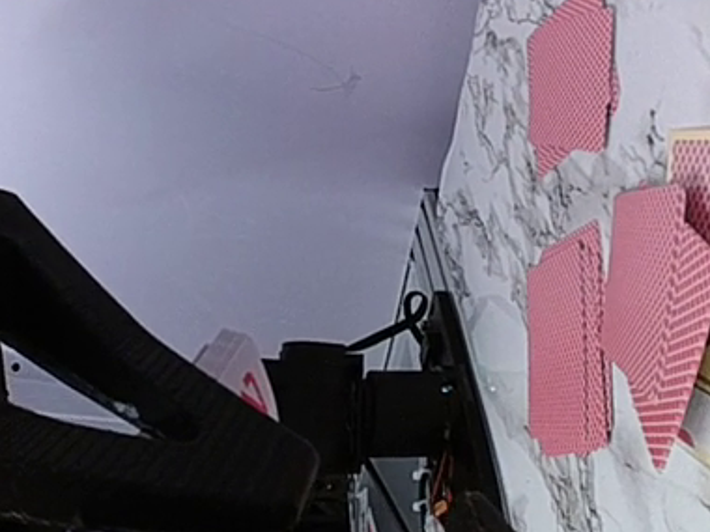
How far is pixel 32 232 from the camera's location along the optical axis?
98 mm

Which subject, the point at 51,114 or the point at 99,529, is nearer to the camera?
the point at 99,529

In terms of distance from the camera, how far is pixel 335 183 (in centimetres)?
58.1

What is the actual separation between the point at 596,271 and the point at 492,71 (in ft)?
0.642

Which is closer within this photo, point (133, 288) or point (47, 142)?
point (47, 142)

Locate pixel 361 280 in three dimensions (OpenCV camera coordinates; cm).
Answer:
(0.7, 1.5, 66.2)

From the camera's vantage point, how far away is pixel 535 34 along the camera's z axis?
13.04 inches

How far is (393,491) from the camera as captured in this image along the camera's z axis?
63.0 centimetres

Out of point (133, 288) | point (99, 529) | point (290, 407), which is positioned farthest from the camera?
point (133, 288)

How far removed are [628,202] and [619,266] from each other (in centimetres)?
2.5

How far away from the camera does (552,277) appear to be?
0.312 metres

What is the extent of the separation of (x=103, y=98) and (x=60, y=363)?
1.515 feet

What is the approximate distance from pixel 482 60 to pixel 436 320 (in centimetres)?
19.8

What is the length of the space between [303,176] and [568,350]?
344 millimetres

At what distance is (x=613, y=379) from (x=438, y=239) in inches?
11.87

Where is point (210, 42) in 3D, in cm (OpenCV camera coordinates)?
(-11.3, -17.7, 47.8)

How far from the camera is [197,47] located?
1.572 feet

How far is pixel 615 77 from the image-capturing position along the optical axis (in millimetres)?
252

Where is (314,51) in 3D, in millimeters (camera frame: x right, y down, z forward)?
(-31, -171, 494)

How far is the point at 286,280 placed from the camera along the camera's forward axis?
2.137 ft

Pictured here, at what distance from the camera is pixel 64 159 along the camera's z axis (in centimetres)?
52.9

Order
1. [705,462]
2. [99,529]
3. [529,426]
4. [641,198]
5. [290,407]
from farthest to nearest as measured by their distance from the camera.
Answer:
[290,407] → [529,426] → [641,198] → [705,462] → [99,529]
